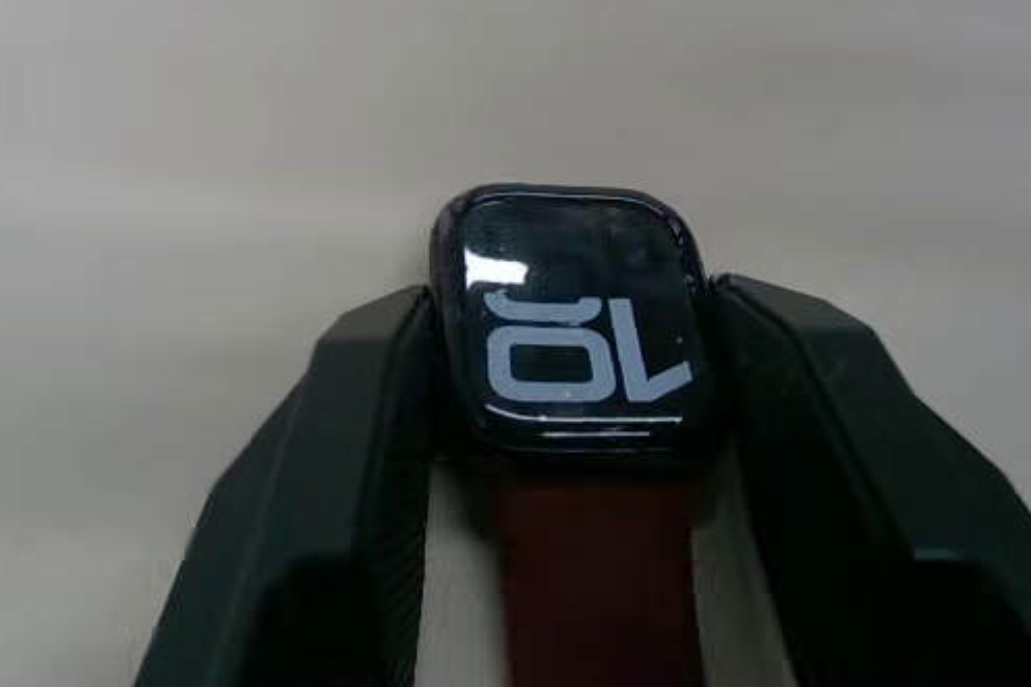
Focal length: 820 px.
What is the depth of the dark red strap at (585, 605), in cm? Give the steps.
True size ≈ 1.9 cm
Edge pixels: (504, 610), (692, 599)
Size in pixels = sqrt((692 - 504)^2 + (610 - 599)^2) = 188 px
Depth = focal length * true size / size in pixels = 820 * 1.9 / 188 = 8.3 cm
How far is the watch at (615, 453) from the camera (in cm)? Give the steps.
True size ≈ 2.8 cm
Edge pixels: (460, 465), (720, 445)
Size in pixels = sqrt((720 - 460)^2 + (465 - 445)^2) = 261 px
Depth = focal length * true size / size in pixels = 820 * 2.8 / 261 = 8.8 cm
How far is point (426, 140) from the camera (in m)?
0.122
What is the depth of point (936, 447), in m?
0.064
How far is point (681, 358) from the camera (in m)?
0.090
